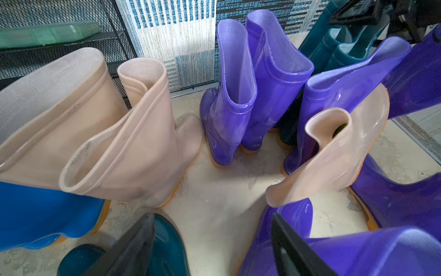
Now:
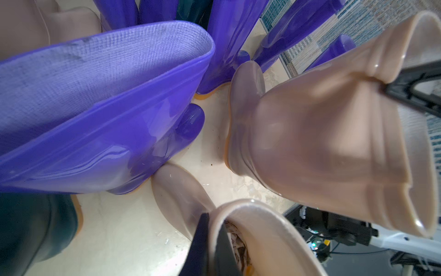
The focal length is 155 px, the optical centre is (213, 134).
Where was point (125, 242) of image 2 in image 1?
out of view
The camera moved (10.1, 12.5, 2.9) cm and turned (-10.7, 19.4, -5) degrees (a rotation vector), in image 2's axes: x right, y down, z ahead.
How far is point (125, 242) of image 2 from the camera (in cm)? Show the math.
Match in image 1: out of view, so can't triangulate
Depth by eye: about 27.7 cm
